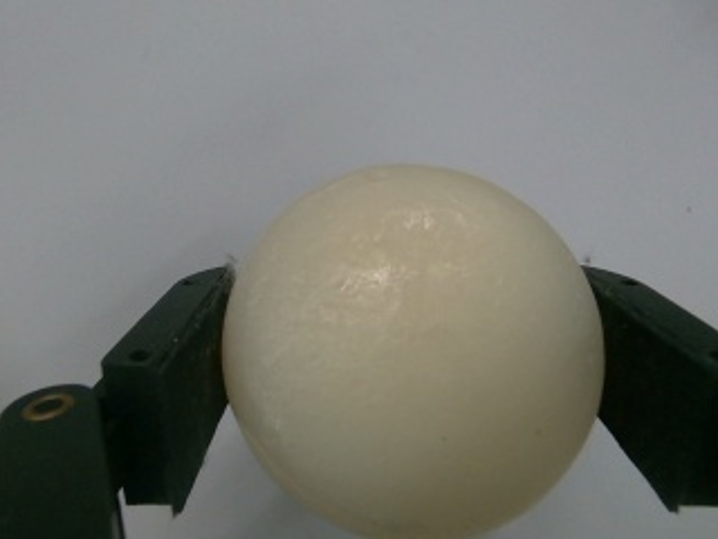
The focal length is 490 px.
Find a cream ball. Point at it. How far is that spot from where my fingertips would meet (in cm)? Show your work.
Where the fingertips would meet: pixel (391, 302), depth ≈ 11.4 cm
Cream ball: pixel (413, 349), depth ≈ 7.2 cm
Forward = object depth - fingertip depth = 7.2 - 11.4 = -4.2 cm
Right of the fingertips ≈ 0.0 cm
Down from the fingertips ≈ 0.4 cm
Distance = sqrt(forward^2 + right^2 + down^2) = sqrt((-4.2)^2 + 0.0^2 + 0.4^2) = 4.2 cm
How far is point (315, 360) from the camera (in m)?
0.073
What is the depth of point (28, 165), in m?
0.182
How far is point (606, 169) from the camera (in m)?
0.182
